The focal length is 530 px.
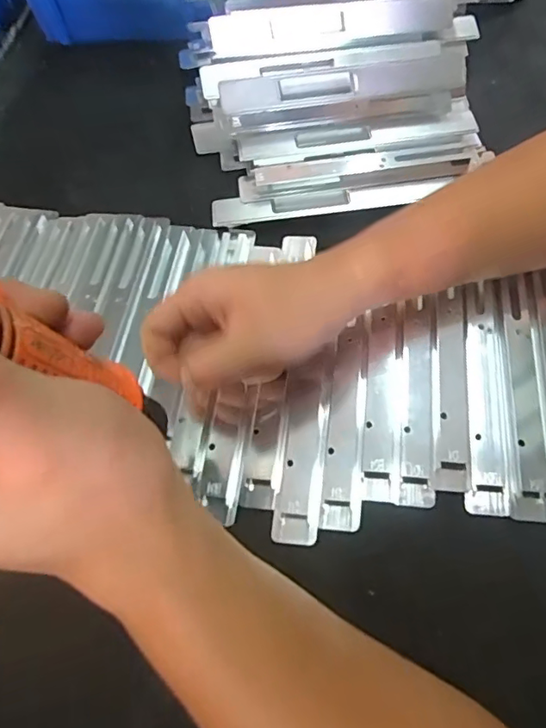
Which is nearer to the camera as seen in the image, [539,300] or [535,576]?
[535,576]

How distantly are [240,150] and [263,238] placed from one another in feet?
0.282

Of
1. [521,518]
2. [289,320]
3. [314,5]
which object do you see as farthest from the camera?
[314,5]

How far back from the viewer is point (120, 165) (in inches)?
19.34

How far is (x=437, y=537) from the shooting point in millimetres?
344

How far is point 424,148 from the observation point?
0.421 m

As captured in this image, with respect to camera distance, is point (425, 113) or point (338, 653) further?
point (425, 113)

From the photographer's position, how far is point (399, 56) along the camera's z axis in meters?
0.403

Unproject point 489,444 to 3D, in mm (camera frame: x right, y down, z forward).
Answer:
(141, 50, 340)

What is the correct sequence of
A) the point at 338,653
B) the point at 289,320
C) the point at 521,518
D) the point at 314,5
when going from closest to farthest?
the point at 338,653, the point at 289,320, the point at 521,518, the point at 314,5

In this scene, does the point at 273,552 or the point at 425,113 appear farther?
the point at 425,113

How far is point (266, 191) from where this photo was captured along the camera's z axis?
42.9cm

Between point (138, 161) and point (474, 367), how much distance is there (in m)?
0.358

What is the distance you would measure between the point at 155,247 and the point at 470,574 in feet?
1.073

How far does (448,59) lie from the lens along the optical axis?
15.62 inches

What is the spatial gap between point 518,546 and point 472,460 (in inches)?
2.26

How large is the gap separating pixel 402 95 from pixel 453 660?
40.8 cm

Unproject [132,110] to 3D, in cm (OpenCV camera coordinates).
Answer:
(-14.1, -25.7, 51.6)

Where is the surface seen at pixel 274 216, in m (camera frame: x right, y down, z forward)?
(0.001, -0.125, 0.429)

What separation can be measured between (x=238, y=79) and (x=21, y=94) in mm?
240

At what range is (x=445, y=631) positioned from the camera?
1.064 feet

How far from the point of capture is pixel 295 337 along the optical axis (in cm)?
30.8

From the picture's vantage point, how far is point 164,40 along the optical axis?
538 mm
